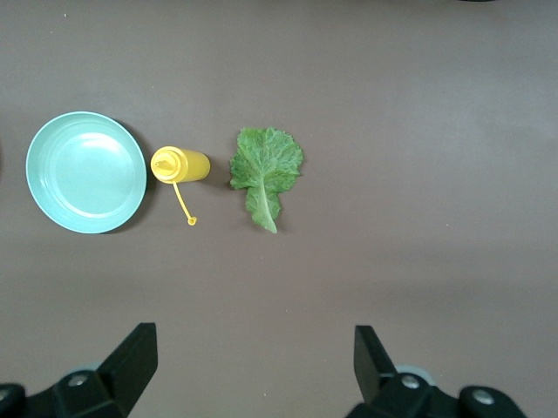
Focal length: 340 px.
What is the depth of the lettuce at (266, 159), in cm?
55.6
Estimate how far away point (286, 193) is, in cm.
57.2
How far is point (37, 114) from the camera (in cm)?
56.1
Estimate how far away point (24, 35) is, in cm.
54.5
